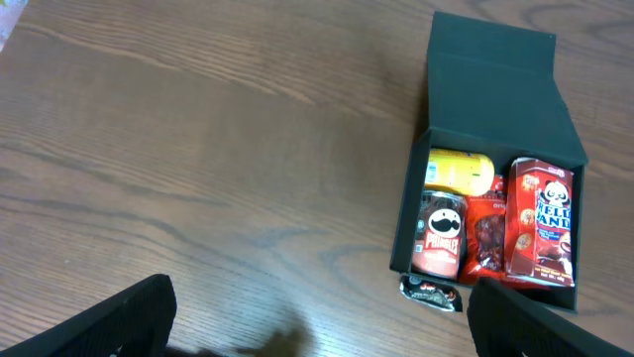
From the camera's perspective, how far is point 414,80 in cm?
50.4

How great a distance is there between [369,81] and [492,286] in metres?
0.458

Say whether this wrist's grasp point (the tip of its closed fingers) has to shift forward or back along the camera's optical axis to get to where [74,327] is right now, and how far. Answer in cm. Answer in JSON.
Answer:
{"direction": "back", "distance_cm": 3.3}

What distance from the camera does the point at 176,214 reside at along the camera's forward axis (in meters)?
0.463

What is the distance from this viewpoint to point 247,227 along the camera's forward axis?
45.9 centimetres

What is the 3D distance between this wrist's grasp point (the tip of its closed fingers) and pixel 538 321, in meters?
0.055

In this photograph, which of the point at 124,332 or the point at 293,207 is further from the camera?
the point at 293,207

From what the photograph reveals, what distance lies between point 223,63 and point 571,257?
54.5 cm

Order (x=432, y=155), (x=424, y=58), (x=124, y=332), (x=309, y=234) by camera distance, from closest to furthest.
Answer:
(x=124, y=332)
(x=432, y=155)
(x=309, y=234)
(x=424, y=58)

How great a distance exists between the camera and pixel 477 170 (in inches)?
16.20

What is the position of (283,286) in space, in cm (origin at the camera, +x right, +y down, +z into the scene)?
(-4.8, 14.8, 44.2)

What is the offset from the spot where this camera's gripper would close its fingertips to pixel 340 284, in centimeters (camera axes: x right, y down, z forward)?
(3.1, 11.1, 34.7)

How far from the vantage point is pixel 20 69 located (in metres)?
0.512

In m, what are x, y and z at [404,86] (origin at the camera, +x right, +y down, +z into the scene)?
(0.134, -0.144, 0.502)

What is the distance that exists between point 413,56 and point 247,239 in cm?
38.3

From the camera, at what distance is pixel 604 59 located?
0.510m

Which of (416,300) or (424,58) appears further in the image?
(424,58)

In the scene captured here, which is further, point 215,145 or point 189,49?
point 189,49

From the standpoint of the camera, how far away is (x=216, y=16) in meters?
0.530

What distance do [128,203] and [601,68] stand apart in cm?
76.0

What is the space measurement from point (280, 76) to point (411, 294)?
37.0 cm

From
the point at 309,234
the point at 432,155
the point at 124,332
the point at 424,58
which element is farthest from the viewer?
the point at 424,58

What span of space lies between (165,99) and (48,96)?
18.9 cm

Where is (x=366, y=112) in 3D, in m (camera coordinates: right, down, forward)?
(0.072, -0.101, 0.493)

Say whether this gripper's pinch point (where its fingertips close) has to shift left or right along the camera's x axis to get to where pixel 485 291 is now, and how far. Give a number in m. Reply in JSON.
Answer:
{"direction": "right", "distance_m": 0.046}

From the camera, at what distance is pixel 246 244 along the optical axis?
17.87 inches

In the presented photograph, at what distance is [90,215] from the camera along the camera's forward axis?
464 mm
